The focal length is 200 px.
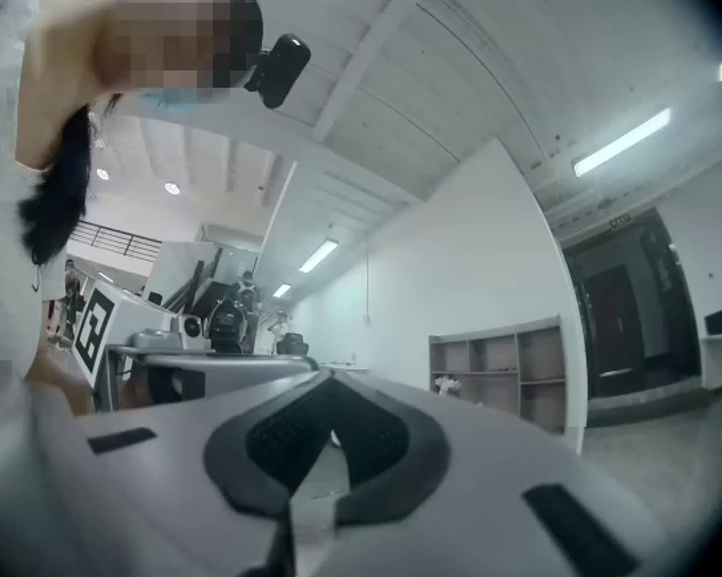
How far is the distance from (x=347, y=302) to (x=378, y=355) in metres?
1.049

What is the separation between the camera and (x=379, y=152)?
1.661 m

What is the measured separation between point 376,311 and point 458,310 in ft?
3.449

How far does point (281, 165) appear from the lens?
222.4 cm

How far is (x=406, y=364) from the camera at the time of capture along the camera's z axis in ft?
6.099

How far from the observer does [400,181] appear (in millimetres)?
1911

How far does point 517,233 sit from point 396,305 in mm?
1301

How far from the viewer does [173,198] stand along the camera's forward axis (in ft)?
8.263

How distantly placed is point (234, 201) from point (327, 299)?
238.3cm

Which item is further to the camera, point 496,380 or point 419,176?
point 419,176

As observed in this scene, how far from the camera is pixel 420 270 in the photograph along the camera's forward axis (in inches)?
75.85

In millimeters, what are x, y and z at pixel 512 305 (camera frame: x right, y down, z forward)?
(996, 118, 1166)

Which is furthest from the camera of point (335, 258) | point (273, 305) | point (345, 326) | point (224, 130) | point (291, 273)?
point (273, 305)

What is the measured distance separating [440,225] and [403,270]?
60.7cm

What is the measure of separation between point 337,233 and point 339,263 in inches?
27.89

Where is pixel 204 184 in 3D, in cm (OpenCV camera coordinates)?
(-241.7, -160.8, 235.6)

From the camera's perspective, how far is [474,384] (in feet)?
4.089

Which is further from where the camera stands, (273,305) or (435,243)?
(273,305)

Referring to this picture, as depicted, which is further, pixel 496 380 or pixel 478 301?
pixel 478 301

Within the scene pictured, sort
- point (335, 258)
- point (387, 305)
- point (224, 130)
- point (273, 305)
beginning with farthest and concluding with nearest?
point (273, 305), point (335, 258), point (387, 305), point (224, 130)

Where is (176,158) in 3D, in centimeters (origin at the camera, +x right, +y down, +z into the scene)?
(-259.5, -182.2, 184.4)

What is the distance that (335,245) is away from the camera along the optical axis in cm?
258.1

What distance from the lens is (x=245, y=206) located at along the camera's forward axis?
2909 millimetres
